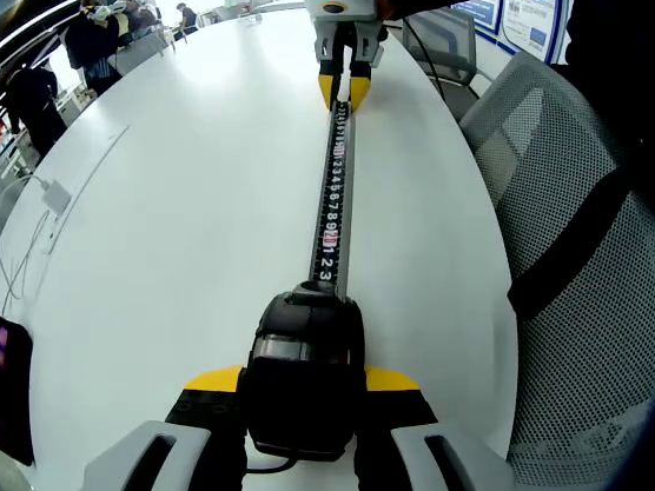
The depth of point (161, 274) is 18.4 centimetres.
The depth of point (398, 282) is 18.2 centimetres.
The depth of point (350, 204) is 21.5 centimetres.
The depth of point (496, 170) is 23.9 centimetres.
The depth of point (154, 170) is 25.6 centimetres.
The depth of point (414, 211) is 21.4 centimetres.
